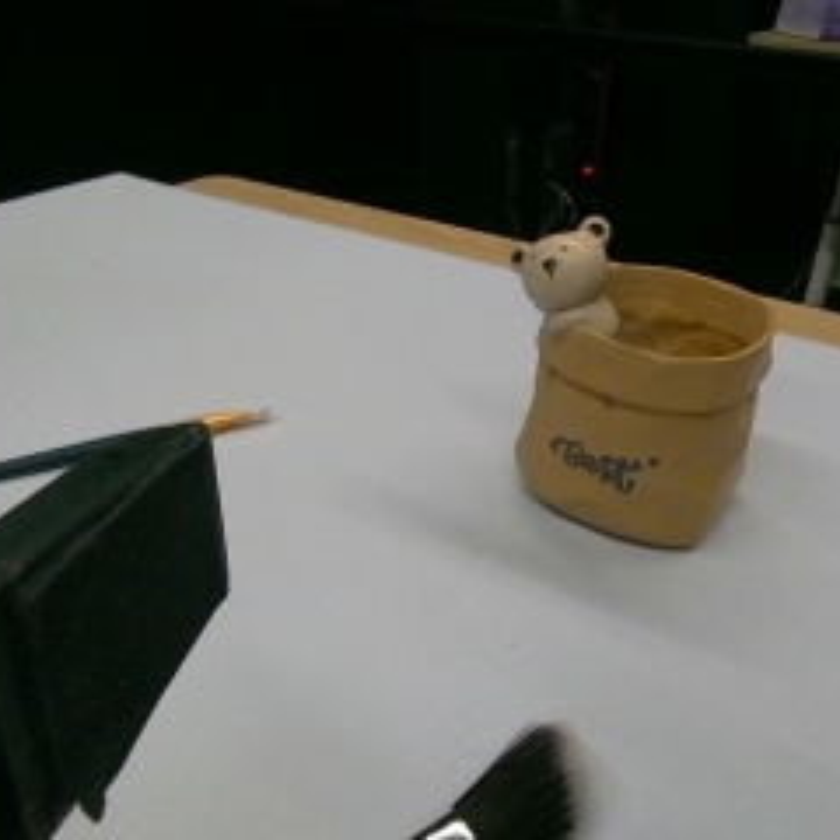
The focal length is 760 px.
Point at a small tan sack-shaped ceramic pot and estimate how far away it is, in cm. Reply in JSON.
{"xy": [635, 435], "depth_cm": 24.2}
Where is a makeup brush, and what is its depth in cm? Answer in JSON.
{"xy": [516, 806], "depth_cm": 17.3}
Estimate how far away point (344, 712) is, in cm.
20.9
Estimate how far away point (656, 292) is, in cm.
28.4
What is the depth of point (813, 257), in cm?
166.4
